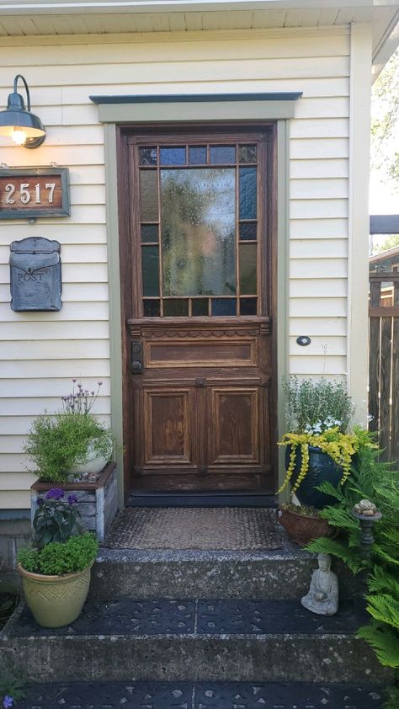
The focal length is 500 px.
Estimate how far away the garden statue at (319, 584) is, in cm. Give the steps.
Edges: (329, 555), (308, 610)
Actual size: about 30.4 cm
Size in pixels = sqrt((329 - 308)^2 + (610 - 555)^2) = 59 px
Distance from the camera = focal length * actual size / size in pixels = 500 * 30.4 / 59 = 257.6 cm
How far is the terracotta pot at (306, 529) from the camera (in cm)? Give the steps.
Edges: (278, 516), (333, 530)
Actual size: about 31.9 cm
Size in pixels = sqrt((333 - 278)^2 + (530 - 516)^2) = 57 px
Distance from the camera = focal length * actual size / size in pixels = 500 * 31.9 / 57 = 279.8 cm
